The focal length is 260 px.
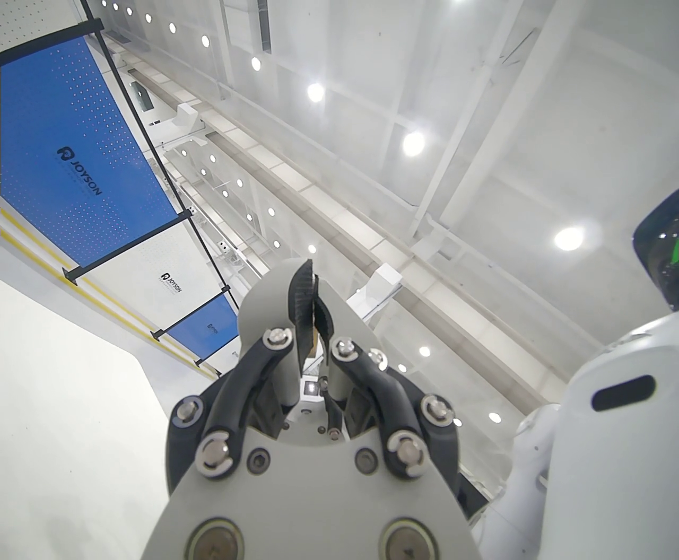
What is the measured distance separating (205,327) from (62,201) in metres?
2.551

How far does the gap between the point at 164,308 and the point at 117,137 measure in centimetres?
196.5

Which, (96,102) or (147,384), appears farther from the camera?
(96,102)

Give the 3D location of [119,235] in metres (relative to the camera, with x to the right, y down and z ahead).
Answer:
(-1.722, -0.410, 2.087)

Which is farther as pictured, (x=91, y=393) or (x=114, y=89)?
(x=114, y=89)

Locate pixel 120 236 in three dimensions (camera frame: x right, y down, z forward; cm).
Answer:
(-172.1, -40.3, 209.8)

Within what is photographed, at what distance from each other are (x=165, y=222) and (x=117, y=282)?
0.761 m

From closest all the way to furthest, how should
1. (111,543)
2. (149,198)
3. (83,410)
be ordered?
1. (111,543)
2. (83,410)
3. (149,198)

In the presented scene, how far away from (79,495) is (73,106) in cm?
208.9

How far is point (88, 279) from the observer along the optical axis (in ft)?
7.086

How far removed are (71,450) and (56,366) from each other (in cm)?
14.6

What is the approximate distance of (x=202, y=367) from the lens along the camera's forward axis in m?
4.377

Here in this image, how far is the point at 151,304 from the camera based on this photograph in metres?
2.846

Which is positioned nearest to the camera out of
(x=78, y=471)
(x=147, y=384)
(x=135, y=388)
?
(x=78, y=471)

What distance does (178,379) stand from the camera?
294.0cm

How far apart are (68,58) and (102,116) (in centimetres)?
34.8

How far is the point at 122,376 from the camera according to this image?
544 mm

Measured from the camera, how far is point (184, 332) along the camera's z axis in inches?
142.52

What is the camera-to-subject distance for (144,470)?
401 mm

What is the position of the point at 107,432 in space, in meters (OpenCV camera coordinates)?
(-0.342, 0.240, 0.381)

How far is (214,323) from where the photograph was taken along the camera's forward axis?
12.962ft

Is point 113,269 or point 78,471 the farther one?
point 113,269

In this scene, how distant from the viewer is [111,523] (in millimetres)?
270
